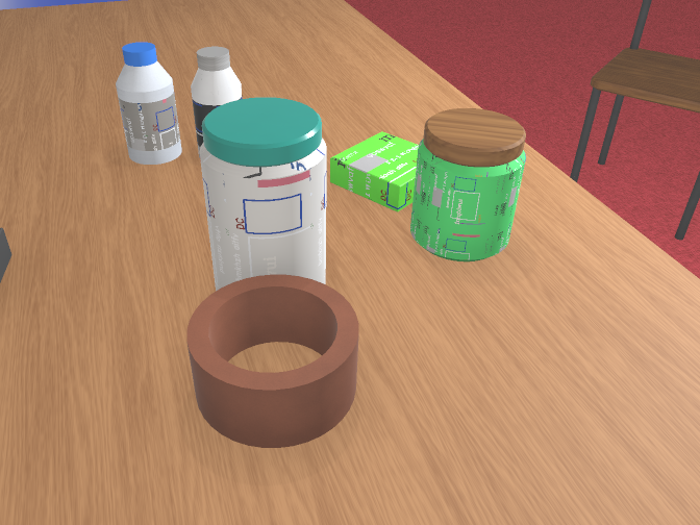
the bottle at pixel (148, 106) depth value: 61.2 cm
farther from lens, the jar at pixel (265, 190) or pixel (173, 96): pixel (173, 96)
depth reading for pixel (272, 275): 42.8 cm
measured depth of pixel (226, 217): 41.4 cm
camera depth of pixel (2, 252): 49.7 cm
camera-to-pixel (178, 84) distance: 81.8 cm
